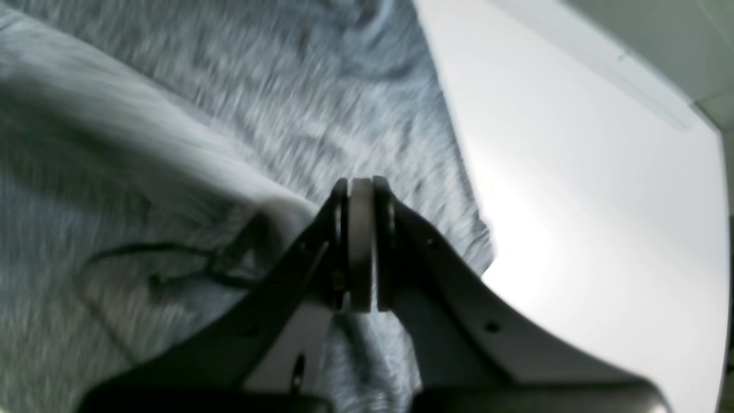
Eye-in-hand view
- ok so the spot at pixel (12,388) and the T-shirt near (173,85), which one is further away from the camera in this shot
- The T-shirt near (173,85)
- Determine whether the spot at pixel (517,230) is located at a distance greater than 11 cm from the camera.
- Yes
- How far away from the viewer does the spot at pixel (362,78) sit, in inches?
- 9.0 in
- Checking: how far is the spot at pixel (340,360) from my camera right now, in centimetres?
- 17.0 cm
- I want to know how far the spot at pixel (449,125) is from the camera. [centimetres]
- 25.3 cm
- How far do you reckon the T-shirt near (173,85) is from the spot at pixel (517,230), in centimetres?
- 26.5 cm
